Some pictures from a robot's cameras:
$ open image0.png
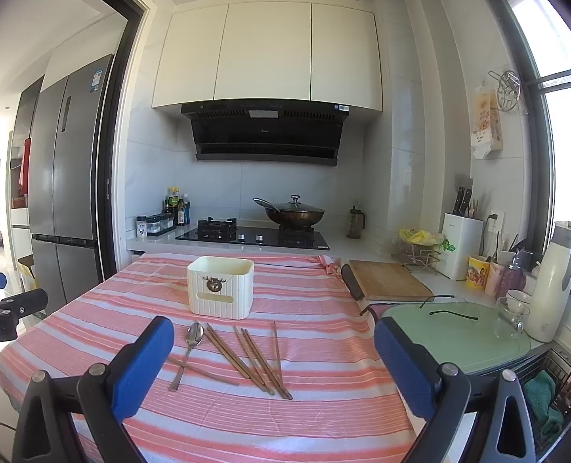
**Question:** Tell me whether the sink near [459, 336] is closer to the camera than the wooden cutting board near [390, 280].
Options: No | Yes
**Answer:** Yes

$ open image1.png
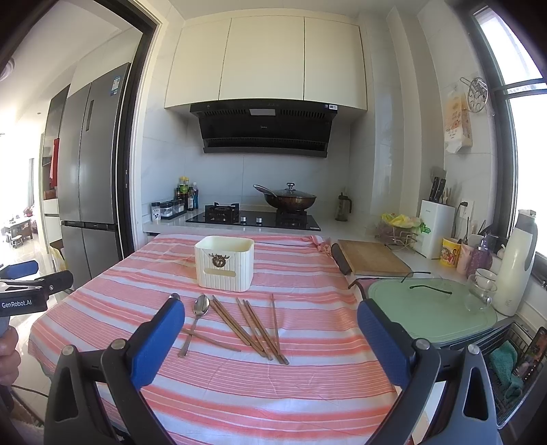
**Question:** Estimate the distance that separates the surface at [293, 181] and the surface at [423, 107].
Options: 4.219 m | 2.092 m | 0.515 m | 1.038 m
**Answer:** 1.038 m

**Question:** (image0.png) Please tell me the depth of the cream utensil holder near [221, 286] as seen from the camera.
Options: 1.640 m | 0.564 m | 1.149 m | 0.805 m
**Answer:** 0.564 m

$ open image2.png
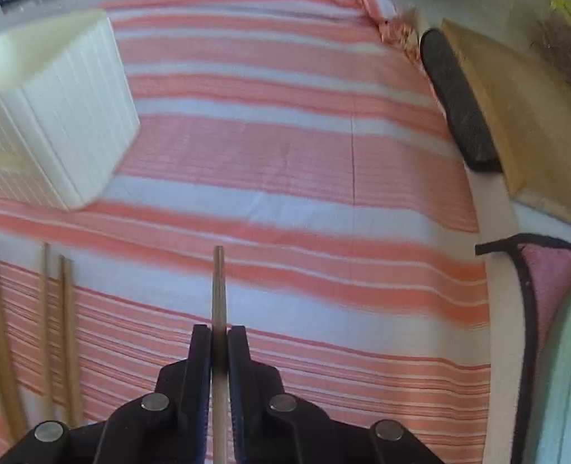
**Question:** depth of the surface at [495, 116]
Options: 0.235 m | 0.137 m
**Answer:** 0.235 m

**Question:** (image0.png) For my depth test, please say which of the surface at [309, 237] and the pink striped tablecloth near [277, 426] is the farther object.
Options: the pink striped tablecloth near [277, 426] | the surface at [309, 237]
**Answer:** the surface at [309, 237]

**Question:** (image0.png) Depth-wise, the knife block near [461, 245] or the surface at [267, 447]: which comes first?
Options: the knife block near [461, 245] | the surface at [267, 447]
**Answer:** the surface at [267, 447]

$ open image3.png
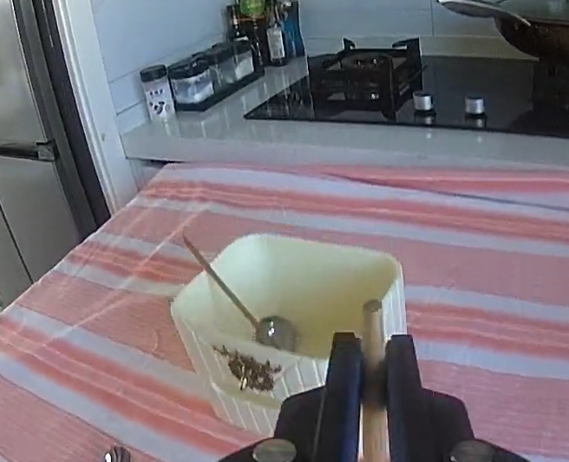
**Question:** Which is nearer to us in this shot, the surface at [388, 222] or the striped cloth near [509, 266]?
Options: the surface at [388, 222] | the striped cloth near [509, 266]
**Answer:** the striped cloth near [509, 266]

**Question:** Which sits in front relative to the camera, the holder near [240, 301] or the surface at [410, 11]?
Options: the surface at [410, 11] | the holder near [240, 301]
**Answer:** the holder near [240, 301]

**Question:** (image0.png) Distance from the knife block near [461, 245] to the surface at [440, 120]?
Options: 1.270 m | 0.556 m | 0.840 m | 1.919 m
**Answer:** 0.556 m

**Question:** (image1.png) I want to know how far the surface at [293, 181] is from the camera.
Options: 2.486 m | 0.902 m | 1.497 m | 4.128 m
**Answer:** 1.497 m

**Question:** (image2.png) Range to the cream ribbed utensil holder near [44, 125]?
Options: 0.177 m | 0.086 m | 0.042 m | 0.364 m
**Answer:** 0.177 m

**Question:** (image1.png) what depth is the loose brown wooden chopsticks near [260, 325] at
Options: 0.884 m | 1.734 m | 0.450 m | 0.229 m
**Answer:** 0.450 m

